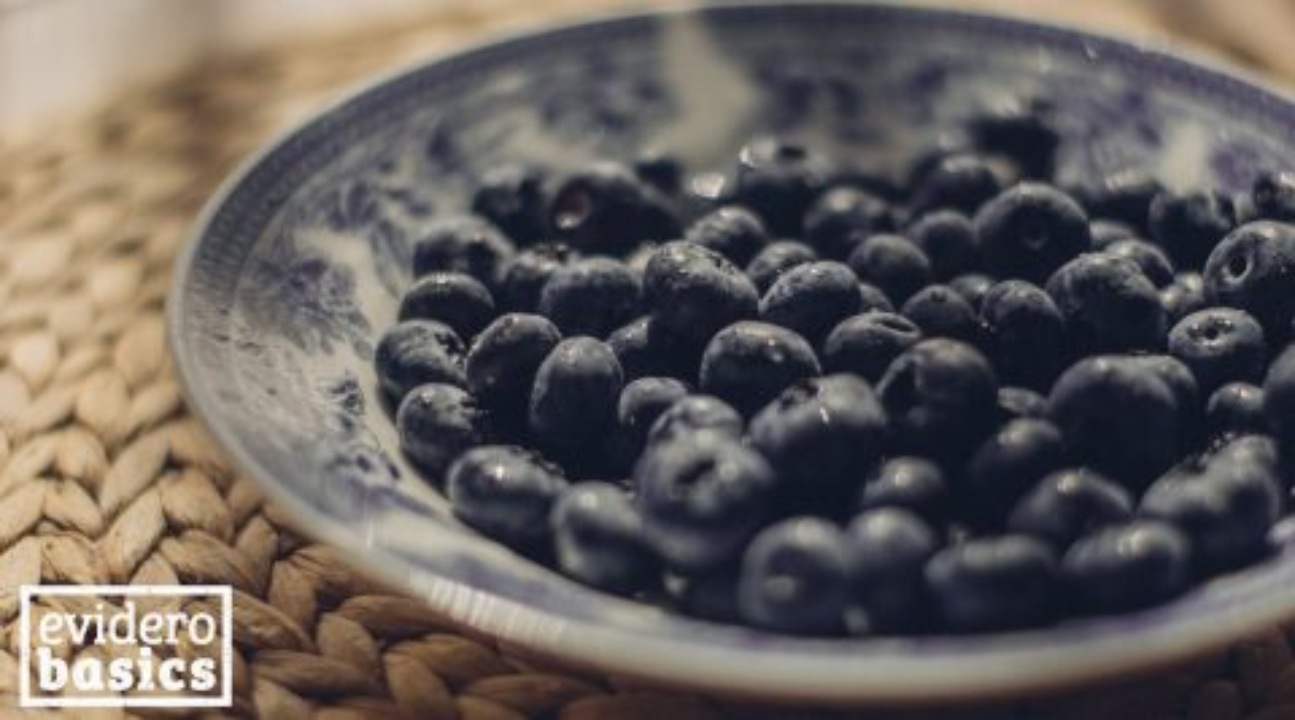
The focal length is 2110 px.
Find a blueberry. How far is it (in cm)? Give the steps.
Location: (702, 500)
Opposite edges: (654, 548), (748, 451)
Span in pixels = √((748 − 654)² + (548 − 451)²) = 135 px
Real span ≈ 1.5 cm
Distance from the camera = focal length × real span / span in pixels = 2110 × 1.5 / 135 = 23.4 cm
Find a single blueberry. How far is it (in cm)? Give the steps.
Location: (1129, 567)
Opposite edges: (1064, 578), (1191, 554)
Span in pixels = √((1191 − 1064)² + (578 − 554)²) = 129 px
Real span ≈ 1.4 cm
Distance from the camera = focal length × real span / span in pixels = 2110 × 1.4 / 129 = 22.9 cm
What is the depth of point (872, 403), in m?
0.244
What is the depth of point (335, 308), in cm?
28.0
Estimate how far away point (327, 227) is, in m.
0.290
